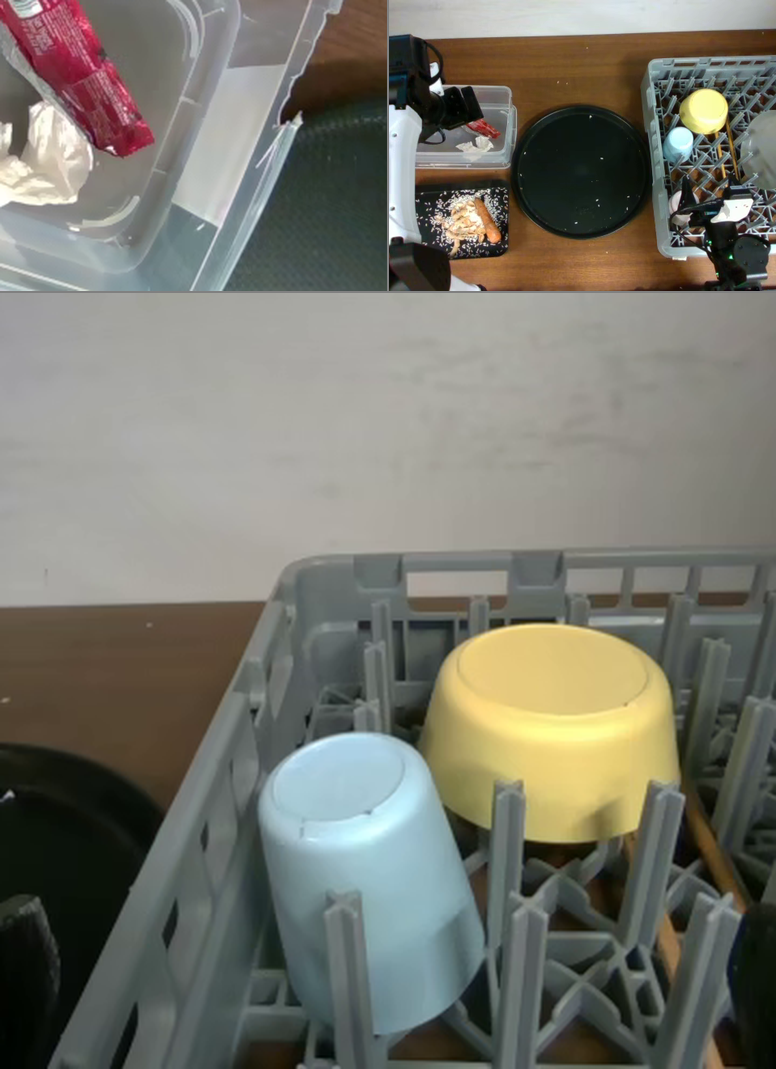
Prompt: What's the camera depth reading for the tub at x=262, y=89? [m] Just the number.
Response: 0.249

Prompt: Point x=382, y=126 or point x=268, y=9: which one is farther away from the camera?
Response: point x=382, y=126

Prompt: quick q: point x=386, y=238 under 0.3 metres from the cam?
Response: no

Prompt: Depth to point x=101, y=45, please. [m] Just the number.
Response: 0.299

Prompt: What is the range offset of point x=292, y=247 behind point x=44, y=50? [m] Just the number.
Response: 0.094

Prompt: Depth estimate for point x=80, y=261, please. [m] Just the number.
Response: 0.286

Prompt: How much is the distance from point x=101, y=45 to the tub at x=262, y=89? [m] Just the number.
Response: 0.105

